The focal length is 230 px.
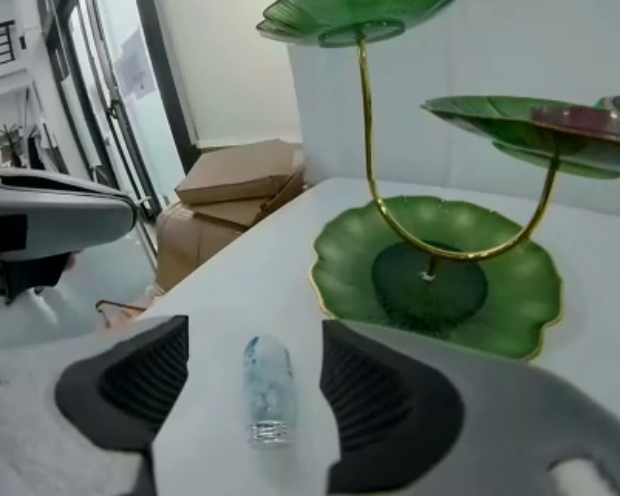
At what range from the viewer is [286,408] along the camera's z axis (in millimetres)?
158

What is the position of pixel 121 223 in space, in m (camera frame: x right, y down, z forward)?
(-0.106, -0.011, 0.104)

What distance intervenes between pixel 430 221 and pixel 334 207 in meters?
0.17

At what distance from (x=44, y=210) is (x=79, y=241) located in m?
0.03

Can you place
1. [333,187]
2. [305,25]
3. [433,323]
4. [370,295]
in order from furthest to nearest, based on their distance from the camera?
1. [333,187]
2. [370,295]
3. [433,323]
4. [305,25]

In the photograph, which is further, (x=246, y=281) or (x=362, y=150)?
(x=362, y=150)

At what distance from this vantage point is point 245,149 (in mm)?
571

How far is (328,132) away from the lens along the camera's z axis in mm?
533

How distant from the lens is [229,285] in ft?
0.95

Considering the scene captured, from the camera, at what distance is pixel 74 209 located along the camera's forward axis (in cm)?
7.8

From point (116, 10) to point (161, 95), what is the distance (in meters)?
0.85

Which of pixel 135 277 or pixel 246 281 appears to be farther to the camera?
pixel 135 277

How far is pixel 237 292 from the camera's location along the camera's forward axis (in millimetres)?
279

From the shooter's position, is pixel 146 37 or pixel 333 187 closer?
pixel 333 187

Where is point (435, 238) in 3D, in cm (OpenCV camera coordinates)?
(16.0, -0.8, 29.7)

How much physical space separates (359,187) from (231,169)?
0.985ft

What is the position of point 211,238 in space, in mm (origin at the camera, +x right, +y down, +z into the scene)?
(-231, -18, 517)

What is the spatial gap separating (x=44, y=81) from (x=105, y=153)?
167.6 centimetres

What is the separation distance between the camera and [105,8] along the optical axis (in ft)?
2.25

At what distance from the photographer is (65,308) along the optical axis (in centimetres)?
110.3

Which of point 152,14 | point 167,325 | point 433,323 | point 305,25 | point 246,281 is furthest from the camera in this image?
point 152,14

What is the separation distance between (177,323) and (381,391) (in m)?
0.08

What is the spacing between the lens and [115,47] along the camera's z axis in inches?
34.76
